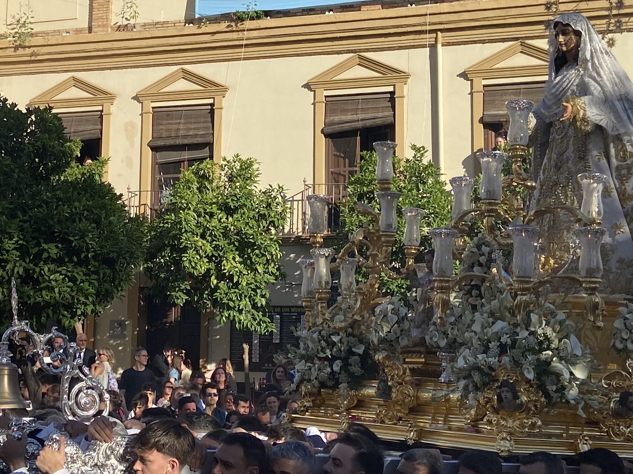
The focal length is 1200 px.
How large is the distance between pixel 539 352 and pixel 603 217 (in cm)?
145

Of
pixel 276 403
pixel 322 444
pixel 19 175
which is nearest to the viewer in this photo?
pixel 322 444

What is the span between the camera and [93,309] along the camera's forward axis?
59.7 feet

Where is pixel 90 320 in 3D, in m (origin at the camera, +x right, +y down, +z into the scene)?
(-4.44, 1.63, 23.40)

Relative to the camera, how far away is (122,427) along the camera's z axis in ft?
18.2

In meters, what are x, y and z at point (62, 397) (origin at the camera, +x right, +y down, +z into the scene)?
(-1.59, 1.00, 7.43)

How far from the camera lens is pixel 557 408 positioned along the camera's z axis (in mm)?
8824

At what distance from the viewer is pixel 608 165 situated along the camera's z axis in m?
9.93

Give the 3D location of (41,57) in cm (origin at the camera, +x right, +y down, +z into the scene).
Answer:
(-584, -382, 2495)

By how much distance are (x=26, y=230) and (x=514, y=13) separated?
10.4 m

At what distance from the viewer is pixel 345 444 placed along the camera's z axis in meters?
5.40

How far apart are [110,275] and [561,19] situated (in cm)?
987

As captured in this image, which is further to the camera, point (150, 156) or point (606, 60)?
point (150, 156)

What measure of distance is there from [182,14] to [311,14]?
9.36 feet

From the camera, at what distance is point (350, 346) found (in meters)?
10.6

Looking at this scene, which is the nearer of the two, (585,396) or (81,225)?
(585,396)

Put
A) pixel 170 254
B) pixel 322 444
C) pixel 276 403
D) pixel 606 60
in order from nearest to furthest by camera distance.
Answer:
pixel 322 444
pixel 606 60
pixel 276 403
pixel 170 254

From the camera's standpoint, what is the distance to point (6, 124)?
1759cm

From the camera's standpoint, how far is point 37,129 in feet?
58.9

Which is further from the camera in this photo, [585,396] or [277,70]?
[277,70]

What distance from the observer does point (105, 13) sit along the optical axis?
83.1ft

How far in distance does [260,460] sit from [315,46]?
19.2 metres

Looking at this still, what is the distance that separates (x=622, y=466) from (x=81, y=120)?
19724 millimetres
